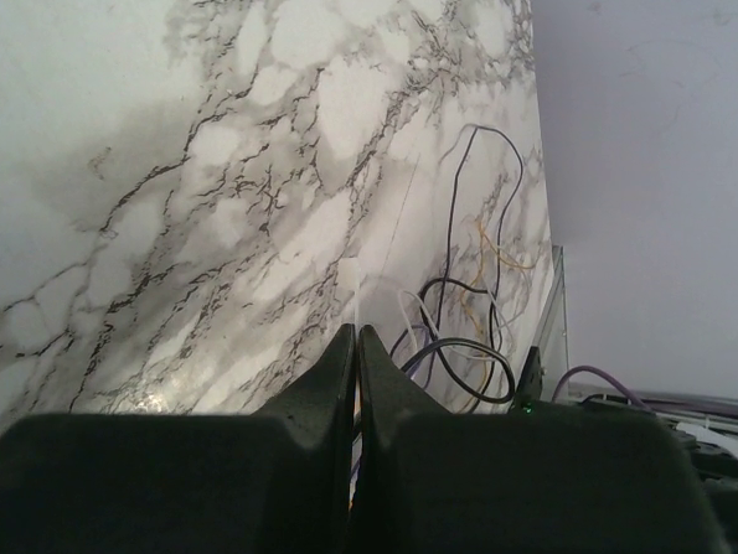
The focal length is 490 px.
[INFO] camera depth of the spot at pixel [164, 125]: 14.3 centimeters
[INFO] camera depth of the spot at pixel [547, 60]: 59.6 centimeters
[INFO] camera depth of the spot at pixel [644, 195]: 63.5 centimeters
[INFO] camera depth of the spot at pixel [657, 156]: 60.3 centimeters
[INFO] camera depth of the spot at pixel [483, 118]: 39.1 centimeters
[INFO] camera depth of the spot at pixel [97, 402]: 12.9 centimeters
